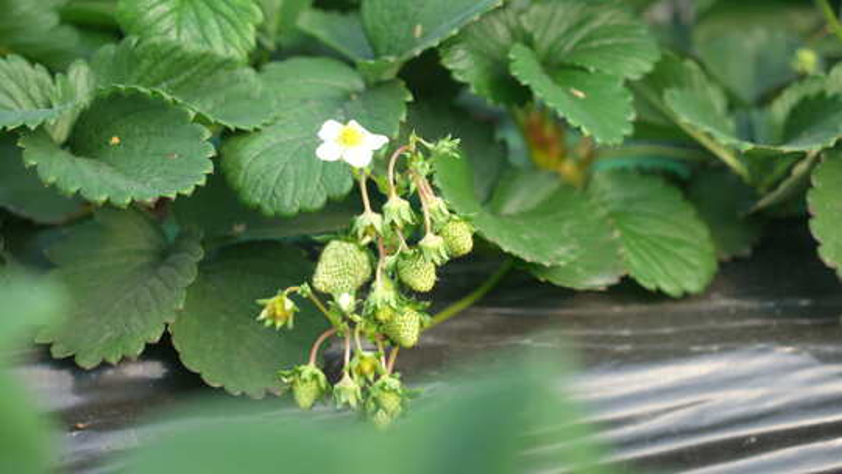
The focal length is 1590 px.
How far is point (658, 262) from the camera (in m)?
0.686
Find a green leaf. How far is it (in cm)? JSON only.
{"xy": [521, 205], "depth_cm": 68.1}
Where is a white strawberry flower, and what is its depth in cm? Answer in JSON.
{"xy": [348, 142], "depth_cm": 56.1}
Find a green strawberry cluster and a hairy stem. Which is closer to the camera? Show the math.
Green strawberry cluster: at (378, 282), depth ~ 54.2 cm
Hairy stem: at (471, 295), depth ~ 67.0 cm
Compare the depths: 54.2 < 67.0
Closer: green strawberry cluster
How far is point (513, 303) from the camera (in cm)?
67.8
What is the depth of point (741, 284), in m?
0.707
